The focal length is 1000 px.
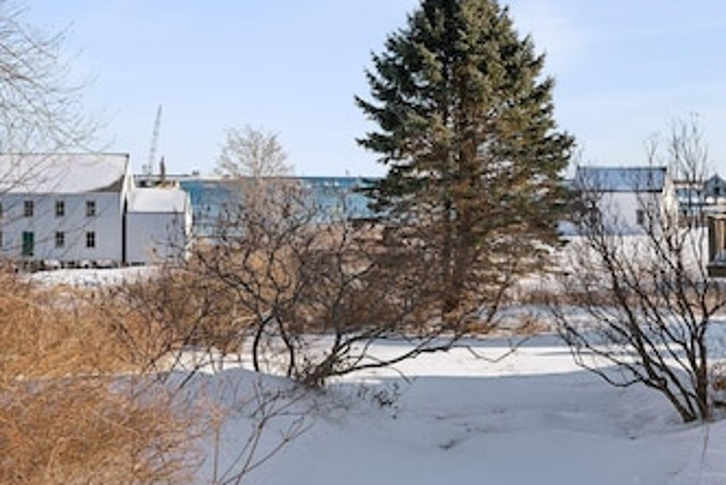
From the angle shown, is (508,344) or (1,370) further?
(508,344)

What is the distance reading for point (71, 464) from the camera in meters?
6.12

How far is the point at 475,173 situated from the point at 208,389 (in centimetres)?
1551

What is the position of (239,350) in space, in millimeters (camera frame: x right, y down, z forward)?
(-1698, 1479, 13699)

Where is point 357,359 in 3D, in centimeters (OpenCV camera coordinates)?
(-7, 147, 1268)

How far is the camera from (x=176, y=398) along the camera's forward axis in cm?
854

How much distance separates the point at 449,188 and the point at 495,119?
2140 millimetres

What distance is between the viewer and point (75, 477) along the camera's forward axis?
20.3ft

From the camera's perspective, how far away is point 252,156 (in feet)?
123

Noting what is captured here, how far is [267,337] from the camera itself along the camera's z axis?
13139mm

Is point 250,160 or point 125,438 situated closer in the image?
point 125,438

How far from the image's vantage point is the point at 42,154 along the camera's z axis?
13240 millimetres

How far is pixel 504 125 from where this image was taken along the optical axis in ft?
81.6

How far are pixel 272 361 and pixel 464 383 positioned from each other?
3.77m

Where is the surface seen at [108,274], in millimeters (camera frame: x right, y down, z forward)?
(-5753, 713, 22353)

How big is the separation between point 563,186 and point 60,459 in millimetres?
21931

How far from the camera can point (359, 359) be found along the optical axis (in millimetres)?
12645

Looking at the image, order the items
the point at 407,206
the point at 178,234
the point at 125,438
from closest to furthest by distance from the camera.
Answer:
the point at 125,438
the point at 178,234
the point at 407,206

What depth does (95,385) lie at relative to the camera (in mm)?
6367

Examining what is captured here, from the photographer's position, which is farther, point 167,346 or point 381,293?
point 381,293

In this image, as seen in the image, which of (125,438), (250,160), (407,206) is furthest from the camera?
(250,160)

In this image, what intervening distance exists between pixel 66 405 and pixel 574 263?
971 centimetres

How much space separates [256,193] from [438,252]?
5.04 meters
